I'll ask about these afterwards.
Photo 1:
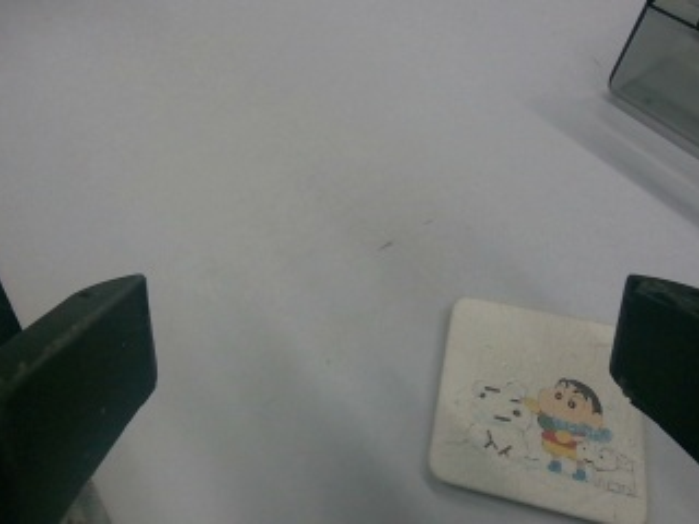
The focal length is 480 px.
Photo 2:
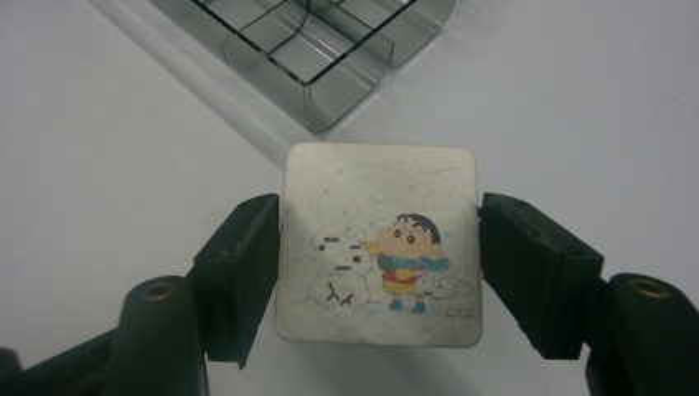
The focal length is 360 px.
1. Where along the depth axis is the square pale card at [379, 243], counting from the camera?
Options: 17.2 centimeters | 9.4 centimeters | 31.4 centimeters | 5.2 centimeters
9.4 centimeters
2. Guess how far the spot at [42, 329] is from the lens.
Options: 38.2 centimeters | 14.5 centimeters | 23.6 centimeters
14.5 centimeters
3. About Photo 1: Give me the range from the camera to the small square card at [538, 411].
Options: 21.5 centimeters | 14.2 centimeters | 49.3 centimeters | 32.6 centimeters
14.2 centimeters
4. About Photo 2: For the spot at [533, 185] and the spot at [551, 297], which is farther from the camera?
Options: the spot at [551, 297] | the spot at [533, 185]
the spot at [533, 185]
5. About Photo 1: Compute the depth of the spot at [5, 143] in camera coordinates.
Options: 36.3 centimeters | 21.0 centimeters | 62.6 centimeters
21.0 centimeters
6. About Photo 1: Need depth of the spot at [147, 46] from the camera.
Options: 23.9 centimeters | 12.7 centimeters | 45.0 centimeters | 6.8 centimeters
23.9 centimeters
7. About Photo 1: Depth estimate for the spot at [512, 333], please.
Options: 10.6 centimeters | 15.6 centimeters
15.6 centimeters
